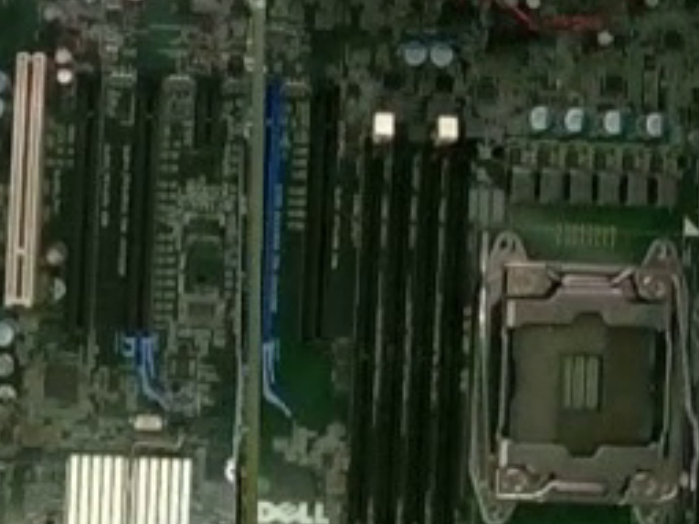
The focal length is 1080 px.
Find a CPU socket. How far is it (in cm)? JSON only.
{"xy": [585, 410], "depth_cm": 38.0}
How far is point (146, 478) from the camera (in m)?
0.37
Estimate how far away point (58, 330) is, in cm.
37.9
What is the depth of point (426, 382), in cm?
37.9
